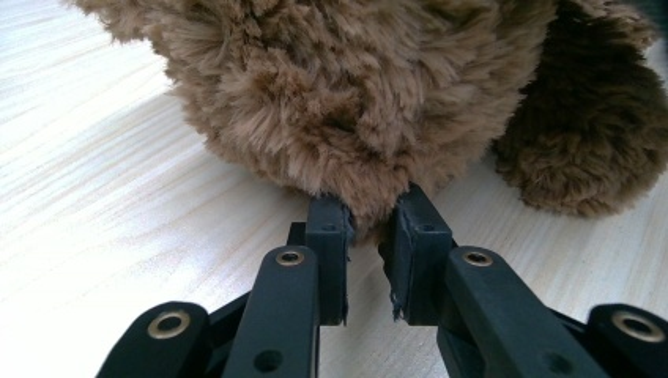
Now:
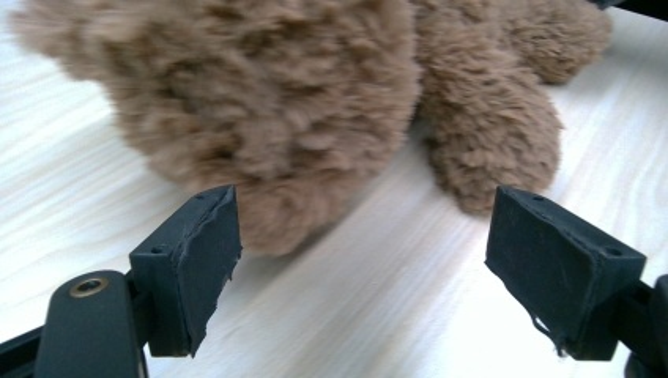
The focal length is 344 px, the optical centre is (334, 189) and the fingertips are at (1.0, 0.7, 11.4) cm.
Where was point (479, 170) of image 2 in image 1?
[559, 153]
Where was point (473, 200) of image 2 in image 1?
[545, 193]
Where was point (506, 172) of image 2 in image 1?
[596, 158]
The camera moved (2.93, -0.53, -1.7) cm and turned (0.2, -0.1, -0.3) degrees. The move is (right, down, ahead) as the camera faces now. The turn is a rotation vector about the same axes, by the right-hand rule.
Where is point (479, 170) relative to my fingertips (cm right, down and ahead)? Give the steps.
In image 1: (559, 153)
Lens distortion: small
Corrected for the turn = (559, 153) rotated by (-0.2, 0.1, 0.3) degrees = (560, 155)
Parallax in x = 560 - 479 = 81 px
Pixels from centre = 560 - 334 = 226 px
Depth = (focal length · move right - pixels from centre · move ahead) / parallax = (344 · 2.93 - 226 · (-1.7)) / 81 = (1007.92 - (-384.2)) / 81 = 1392.12 / 81 = 17.2 cm
Right of the camera = (x - centre x) · depth / focal length = (479 - 334) · 17.2 / 344 = 7.2 cm
Down from the camera = (y - centre y) · depth / focal length = (170 - 189) · 17.2 / 344 = -1.0 cm
From the fingertips = (right, down, depth) - fingertips = (7.2, -1.0, 17.2) - (1.0, 0.7, 11.4) = (6.2, -1.7, 5.8) cm
Between the fingers? no
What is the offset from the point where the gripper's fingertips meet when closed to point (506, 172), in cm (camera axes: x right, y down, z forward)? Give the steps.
In image 1: (596, 158)
Lens distortion: small
Corrected for the turn = (596, 158) rotated by (-0.2, 0.1, 0.3) degrees = (597, 161)
Parallax in x = 597 - 506 = 91 px
Pixels from centre = 597 - 334 = 263 px
Depth = (focal length · move right - pixels from centre · move ahead) / parallax = (344 · 2.93 - 263 · (-1.7)) / 91 = (1007.92 - (-447.1)) / 91 = 1455.02 / 91 = 16.0 cm
Right of the camera = (x - centre x) · depth / focal length = (506 - 334) · 16.0 / 344 = 8.0 cm
Down from the camera = (y - centre y) · depth / focal length = (172 - 189) · 16.0 / 344 = -0.8 cm
From the fingertips = (right, down, depth) - fingertips = (8.0, -0.8, 16.0) - (1.0, 0.7, 11.4) = (7.0, -1.5, 4.6) cm
Between the fingers? no
